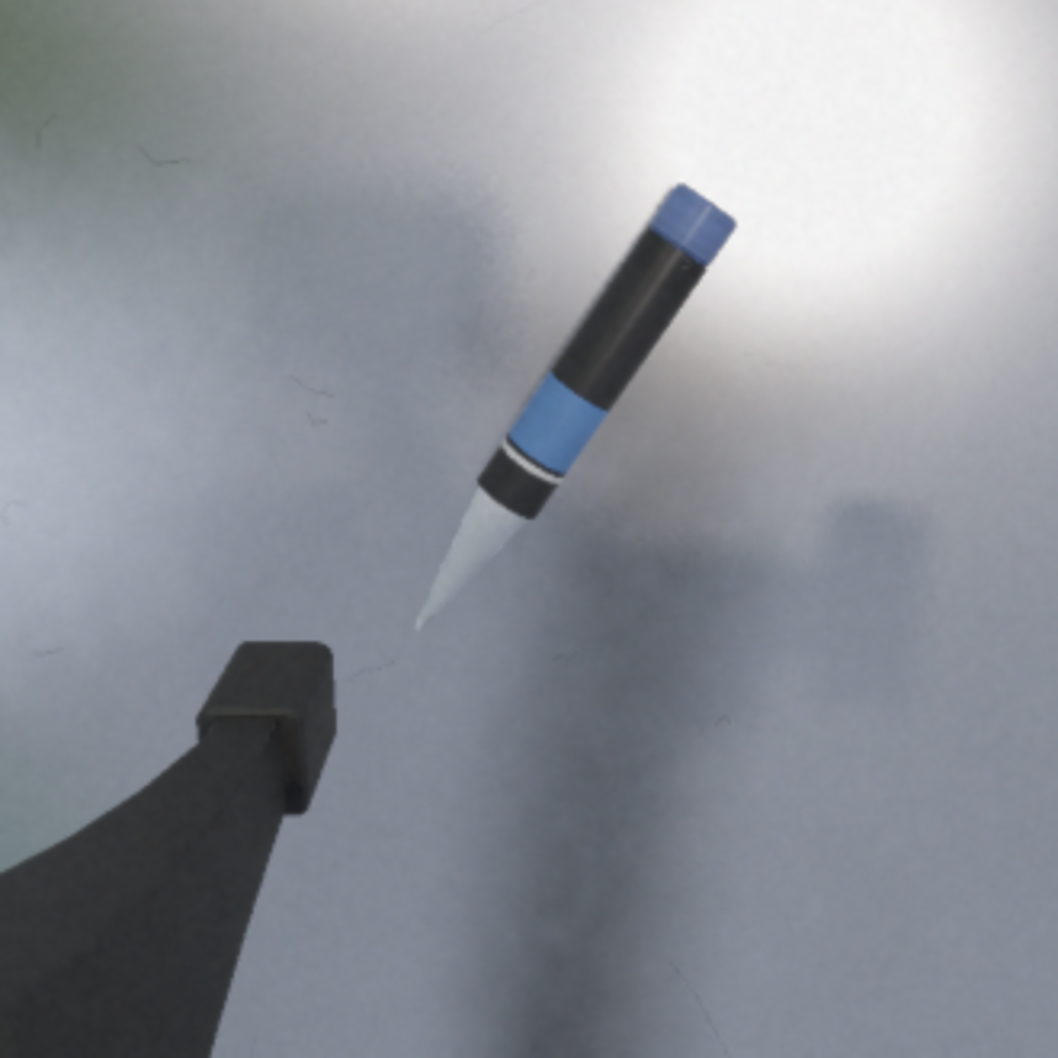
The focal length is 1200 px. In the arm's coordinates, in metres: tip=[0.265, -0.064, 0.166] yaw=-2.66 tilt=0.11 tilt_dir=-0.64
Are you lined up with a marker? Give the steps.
Marker: pixel (585, 383)
Spot straight below the gripper: (701, 446)
Offset right in the image ≈ -0.025 m
Offset up in the image ≈ 0.017 m
Image right, in the arm's axes = (cos(yaw), sin(yaw)) = (cos(-2.66), sin(-2.66)) = (-0.886, -0.463)
Image up, in the arm's axes = (-sin(yaw), cos(yaw)) = (0.463, -0.886)
Move = offset right × image right + offset up × image up = -0.025 × (-0.886, -0.463) + 0.017 × (0.463, -0.886) = (0.030, -0.003) m
Goal = tip + move = (0.265, -0.064) + (0.030, -0.003) = (0.295, -0.067) m
Length of the move = √(0.030² + (-0.003)²) = 0.030 m
Lined up (within 0.02 m)? 0.030 ≥ 0.02, so no
